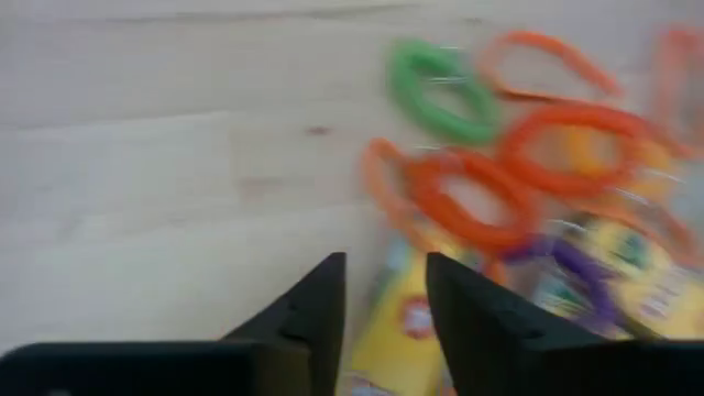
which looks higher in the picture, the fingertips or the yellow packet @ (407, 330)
the fingertips

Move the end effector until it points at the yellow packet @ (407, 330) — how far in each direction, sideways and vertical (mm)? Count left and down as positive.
(-9, 35)

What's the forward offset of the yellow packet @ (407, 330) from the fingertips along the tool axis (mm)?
11

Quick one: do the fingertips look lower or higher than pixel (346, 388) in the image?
higher

